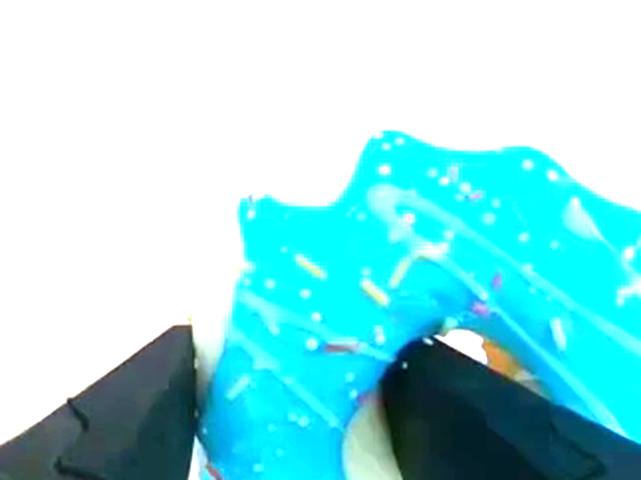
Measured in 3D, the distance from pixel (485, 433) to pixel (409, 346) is 1.1 inches.
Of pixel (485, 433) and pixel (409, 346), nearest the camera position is pixel (485, 433).
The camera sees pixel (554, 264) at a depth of 3.4 inches.
